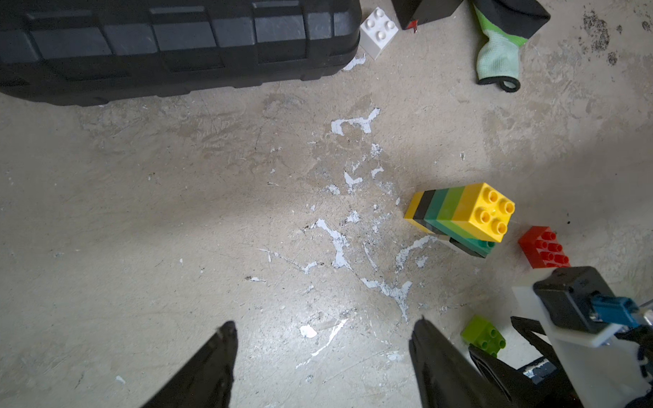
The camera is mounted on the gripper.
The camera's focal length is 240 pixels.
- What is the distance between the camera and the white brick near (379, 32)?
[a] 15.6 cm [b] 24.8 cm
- [b] 24.8 cm
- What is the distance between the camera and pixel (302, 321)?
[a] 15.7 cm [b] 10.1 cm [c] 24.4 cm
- [c] 24.4 cm
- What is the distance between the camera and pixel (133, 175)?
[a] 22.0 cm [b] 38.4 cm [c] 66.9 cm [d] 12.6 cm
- [a] 22.0 cm
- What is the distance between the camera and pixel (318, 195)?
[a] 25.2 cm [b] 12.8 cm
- [a] 25.2 cm
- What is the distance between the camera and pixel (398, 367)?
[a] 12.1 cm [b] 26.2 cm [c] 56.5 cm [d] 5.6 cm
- [b] 26.2 cm
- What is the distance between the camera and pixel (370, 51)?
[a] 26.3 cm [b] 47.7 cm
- [a] 26.3 cm
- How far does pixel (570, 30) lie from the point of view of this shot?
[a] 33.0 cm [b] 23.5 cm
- [a] 33.0 cm
